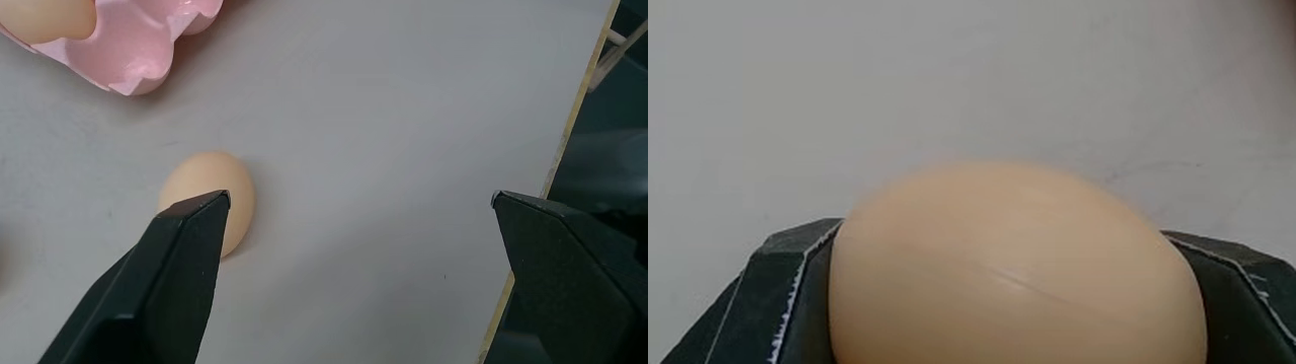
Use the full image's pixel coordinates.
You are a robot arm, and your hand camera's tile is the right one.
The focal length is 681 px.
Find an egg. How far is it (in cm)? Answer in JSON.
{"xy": [1016, 316], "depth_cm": 7.1}
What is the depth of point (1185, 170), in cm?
11.9
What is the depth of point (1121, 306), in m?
0.073
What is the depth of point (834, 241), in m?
0.086
